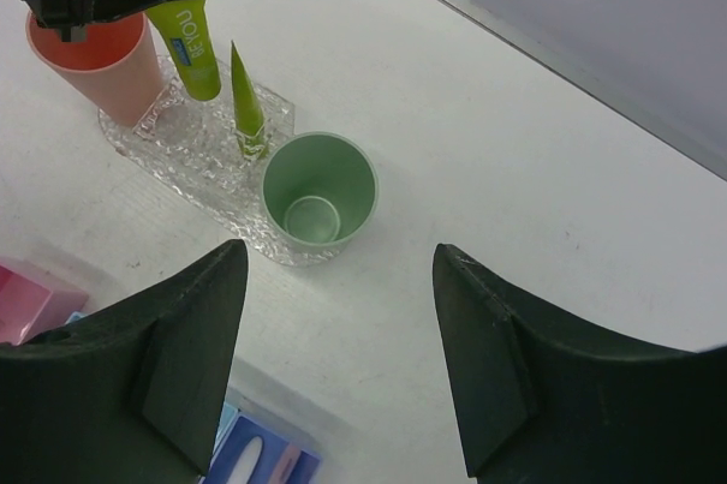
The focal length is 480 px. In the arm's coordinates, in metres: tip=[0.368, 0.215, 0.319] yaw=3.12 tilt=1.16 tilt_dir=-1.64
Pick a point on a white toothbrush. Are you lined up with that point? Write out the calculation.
White toothbrush: pixel (255, 448)
Going straight down, the gripper lands at: (302, 307)
Offset right in the picture ≈ -0.037 m
Offset up in the picture ≈ -0.120 m
Picture right, in the arm's axes = (cos(yaw), sin(yaw)) = (cos(3.12), sin(3.12)) = (-1.000, 0.022)
Picture up, in the arm's axes = (-sin(yaw), cos(yaw)) = (-0.022, -1.000)
Move = offset right × picture right + offset up × picture up = -0.037 × (-1.000, 0.022) + (-0.120) × (-0.022, -1.000) = (0.040, 0.119) m
Goal = tip + move = (0.368, 0.215) + (0.040, 0.119) = (0.408, 0.334) m
Distance to move = √(0.040² + 0.119²) = 0.126 m
Lined up (within 0.02 m)? 0.126 ≥ 0.02, so no
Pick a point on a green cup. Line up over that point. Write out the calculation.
Green cup: pixel (319, 183)
Going straight down, the gripper lands at: (302, 307)
Offset right in the picture ≈ 0.010 m
Offset up in the picture ≈ 0.112 m
Picture right, in the arm's axes = (cos(yaw), sin(yaw)) = (cos(3.12), sin(3.12)) = (-1.000, 0.022)
Picture up, in the arm's axes = (-sin(yaw), cos(yaw)) = (-0.022, -1.000)
Move = offset right × picture right + offset up × picture up = 0.010 × (-1.000, 0.022) + 0.112 × (-0.022, -1.000) = (-0.012, -0.112) m
Goal = tip + move = (0.368, 0.215) + (-0.012, -0.112) = (0.356, 0.103) m
Distance to move = √((-0.012)² + (-0.112)²) = 0.113 m
Lined up before moving (within 0.02 m)? 0.113 ≥ 0.02, so no
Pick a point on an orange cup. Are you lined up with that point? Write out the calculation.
Orange cup: pixel (113, 69)
Going straight down, the gripper lands at: (302, 307)
Offset right in the picture ≈ -0.153 m
Offset up in the picture ≈ 0.165 m
Picture right, in the arm's axes = (cos(yaw), sin(yaw)) = (cos(3.12), sin(3.12)) = (-1.000, 0.022)
Picture up, in the arm's axes = (-sin(yaw), cos(yaw)) = (-0.022, -1.000)
Move = offset right × picture right + offset up × picture up = -0.153 × (-1.000, 0.022) + 0.165 × (-0.022, -1.000) = (0.149, -0.168) m
Goal = tip + move = (0.368, 0.215) + (0.149, -0.168) = (0.517, 0.047) m
Distance to move = √(0.149² + (-0.168)²) = 0.225 m
Lined up (within 0.02 m)? 0.225 ≥ 0.02, so no
